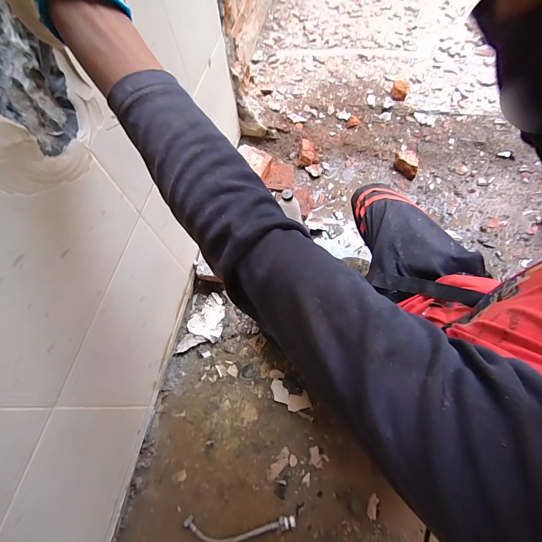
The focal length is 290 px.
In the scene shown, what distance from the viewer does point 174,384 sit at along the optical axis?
76.0cm

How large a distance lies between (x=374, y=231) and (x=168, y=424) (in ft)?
2.25

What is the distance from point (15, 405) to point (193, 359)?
457 mm

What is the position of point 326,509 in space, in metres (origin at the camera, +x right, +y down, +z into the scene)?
(0.119, 0.513, 0.631)

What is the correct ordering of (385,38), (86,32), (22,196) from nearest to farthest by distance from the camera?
(86,32)
(22,196)
(385,38)

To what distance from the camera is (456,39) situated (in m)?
1.20

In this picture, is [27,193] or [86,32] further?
[27,193]

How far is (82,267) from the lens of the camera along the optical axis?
0.43 meters

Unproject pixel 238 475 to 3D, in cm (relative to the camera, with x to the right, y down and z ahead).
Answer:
(-7.6, 47.1, 67.5)

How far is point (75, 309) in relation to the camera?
42.5 centimetres

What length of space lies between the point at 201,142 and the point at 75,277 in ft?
1.02

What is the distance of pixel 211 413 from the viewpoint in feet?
2.42

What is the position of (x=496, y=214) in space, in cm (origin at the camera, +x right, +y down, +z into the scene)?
(69.3, -17.3, 90.2)

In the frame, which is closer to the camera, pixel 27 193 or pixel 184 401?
pixel 27 193

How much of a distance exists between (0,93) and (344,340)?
1.359ft

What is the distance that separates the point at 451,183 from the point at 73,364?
1.11 m

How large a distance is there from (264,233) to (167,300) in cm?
52.9

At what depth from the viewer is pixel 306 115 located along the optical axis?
1087 millimetres

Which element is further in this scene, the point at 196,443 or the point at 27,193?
the point at 196,443

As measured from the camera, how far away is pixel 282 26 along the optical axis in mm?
1348

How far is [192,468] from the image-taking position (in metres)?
0.69

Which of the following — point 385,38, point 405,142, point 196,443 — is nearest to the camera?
point 196,443

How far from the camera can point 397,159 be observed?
3.247 ft
